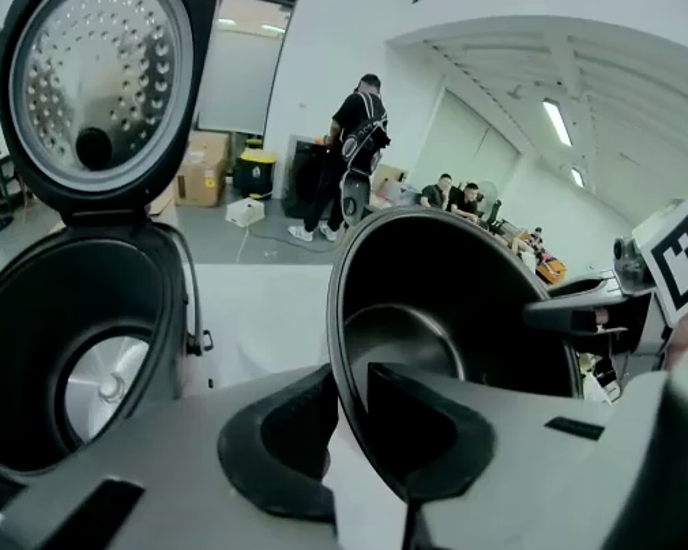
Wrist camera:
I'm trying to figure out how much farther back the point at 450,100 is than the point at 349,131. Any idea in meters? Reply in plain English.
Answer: Depth difference is 1.11 metres.
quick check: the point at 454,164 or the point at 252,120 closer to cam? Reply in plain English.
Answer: Going with the point at 252,120.
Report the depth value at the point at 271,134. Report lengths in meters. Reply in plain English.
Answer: I'd estimate 2.20 metres.
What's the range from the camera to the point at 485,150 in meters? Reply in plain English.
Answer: The point at 485,150 sits about 3.38 metres away.
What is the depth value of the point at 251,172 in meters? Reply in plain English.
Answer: 2.11 metres or so.
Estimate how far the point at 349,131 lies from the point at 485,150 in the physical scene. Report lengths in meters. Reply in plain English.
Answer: I get 3.91 metres.
